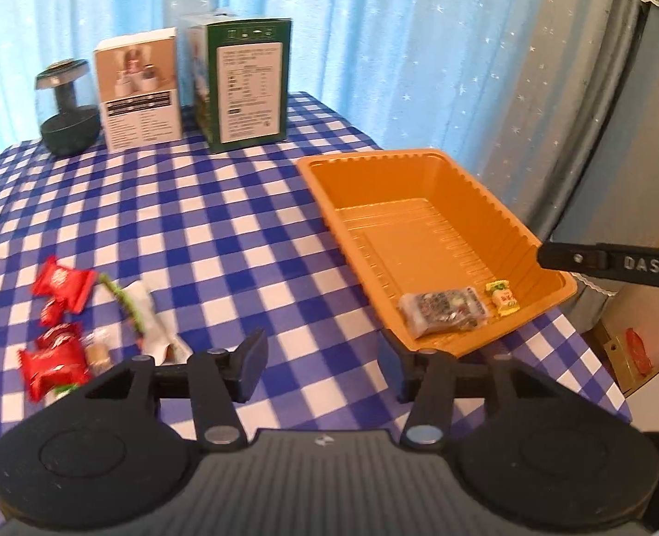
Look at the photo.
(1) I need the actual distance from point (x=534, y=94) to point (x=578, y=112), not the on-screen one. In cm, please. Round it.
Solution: 18
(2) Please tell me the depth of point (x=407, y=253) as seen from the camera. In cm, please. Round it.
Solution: 39
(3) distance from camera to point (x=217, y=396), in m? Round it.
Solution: 0.07
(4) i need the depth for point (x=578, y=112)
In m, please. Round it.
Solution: 0.84
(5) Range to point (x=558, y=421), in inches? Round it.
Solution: 2
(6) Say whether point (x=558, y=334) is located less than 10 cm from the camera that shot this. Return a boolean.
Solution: false
